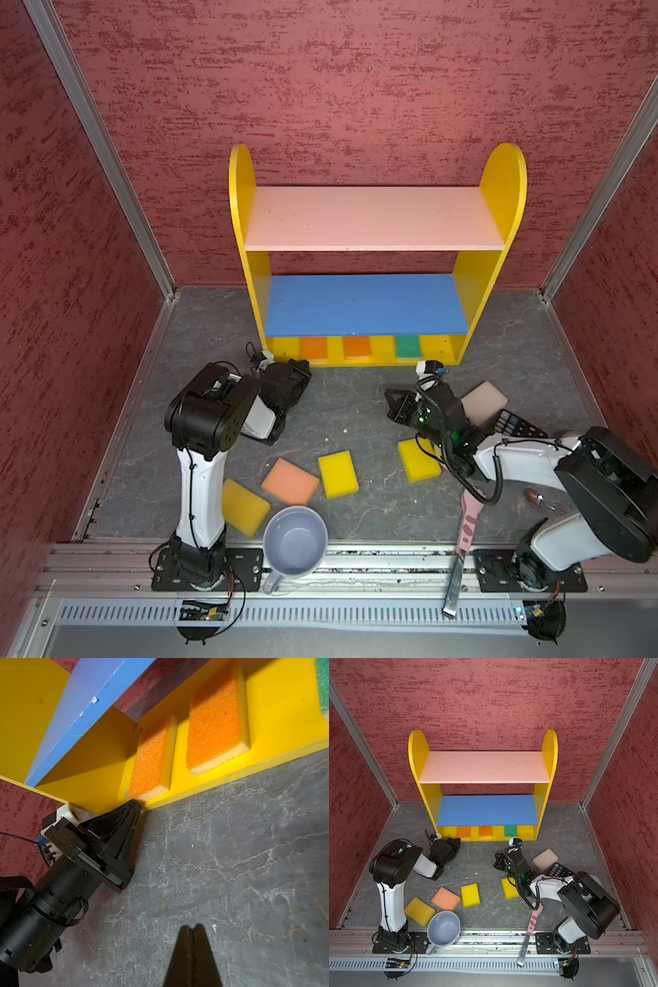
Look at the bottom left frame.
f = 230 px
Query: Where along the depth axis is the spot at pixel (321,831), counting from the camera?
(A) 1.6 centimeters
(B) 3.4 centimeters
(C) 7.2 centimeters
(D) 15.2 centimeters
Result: D
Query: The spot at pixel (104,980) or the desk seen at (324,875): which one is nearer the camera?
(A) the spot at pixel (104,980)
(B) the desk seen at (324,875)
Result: B
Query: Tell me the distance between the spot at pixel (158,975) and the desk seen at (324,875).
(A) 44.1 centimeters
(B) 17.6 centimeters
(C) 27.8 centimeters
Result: B
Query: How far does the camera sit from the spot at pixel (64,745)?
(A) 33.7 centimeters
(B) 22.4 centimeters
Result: B
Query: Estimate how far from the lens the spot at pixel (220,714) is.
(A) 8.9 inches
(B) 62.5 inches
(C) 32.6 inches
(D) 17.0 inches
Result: A
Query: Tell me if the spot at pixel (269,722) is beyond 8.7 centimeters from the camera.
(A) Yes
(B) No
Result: A
